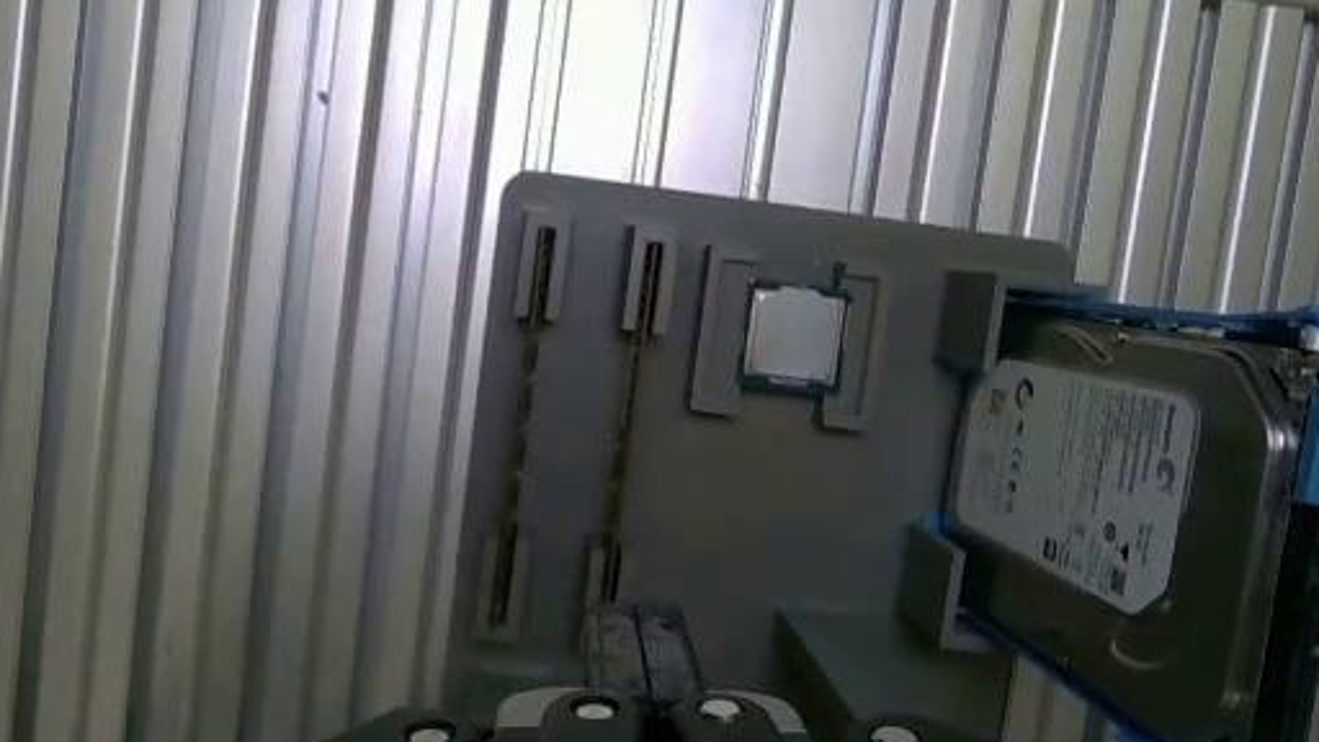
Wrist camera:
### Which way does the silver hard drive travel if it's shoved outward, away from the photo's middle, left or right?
right

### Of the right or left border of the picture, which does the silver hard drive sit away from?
left

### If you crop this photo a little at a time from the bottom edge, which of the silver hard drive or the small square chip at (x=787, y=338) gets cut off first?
the silver hard drive

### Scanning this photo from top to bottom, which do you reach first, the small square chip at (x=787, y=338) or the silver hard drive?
the small square chip

